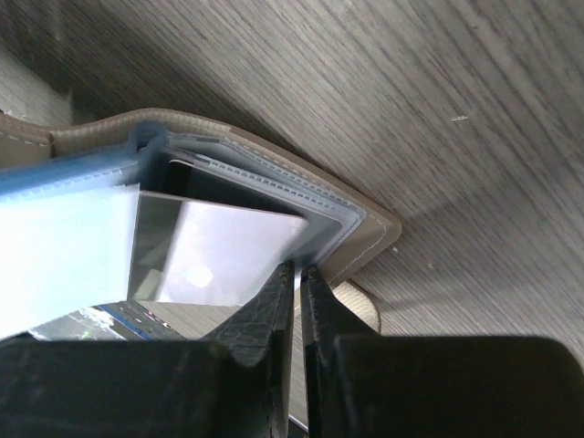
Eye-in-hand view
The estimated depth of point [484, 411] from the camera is 3.0 centimeters.
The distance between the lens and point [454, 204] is 10.1 centimeters.
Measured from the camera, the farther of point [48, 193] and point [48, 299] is point [48, 299].
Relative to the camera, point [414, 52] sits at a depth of 7.9 centimeters.
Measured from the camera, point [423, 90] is 8.4 centimeters away.
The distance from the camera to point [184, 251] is 13.4 centimeters.
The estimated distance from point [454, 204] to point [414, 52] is 4.1 centimeters.
